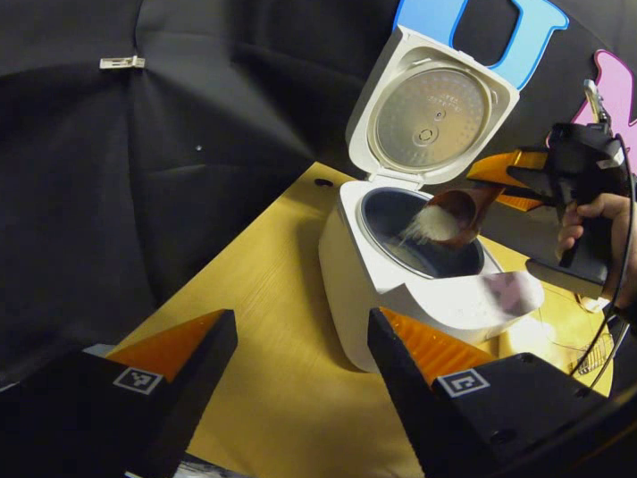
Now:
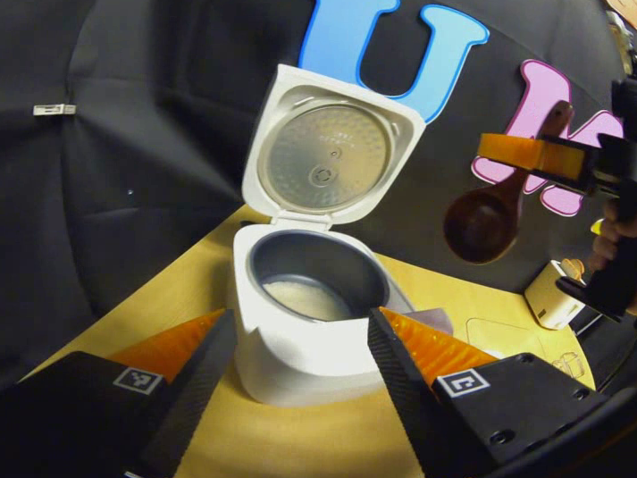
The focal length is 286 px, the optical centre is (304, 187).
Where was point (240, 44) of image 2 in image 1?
[331, 2]
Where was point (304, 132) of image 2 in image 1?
[417, 92]
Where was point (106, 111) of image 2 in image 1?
[178, 65]
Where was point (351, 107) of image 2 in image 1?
[461, 72]
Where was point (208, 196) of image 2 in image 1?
[281, 153]
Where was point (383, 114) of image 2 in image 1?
[486, 82]
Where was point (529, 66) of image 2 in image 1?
[601, 55]
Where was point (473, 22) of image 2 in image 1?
[555, 9]
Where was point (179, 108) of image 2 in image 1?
[259, 64]
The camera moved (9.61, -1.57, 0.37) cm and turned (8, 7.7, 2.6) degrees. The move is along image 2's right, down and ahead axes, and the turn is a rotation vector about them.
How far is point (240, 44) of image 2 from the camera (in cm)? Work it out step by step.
In image 1: (331, 2)
Lens distortion: too large to triangulate
Depth by eye ≈ 48.4 cm
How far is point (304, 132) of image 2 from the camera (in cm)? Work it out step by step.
In image 1: (417, 92)
Lens distortion: too large to triangulate
Depth by eye ≈ 37.3 cm
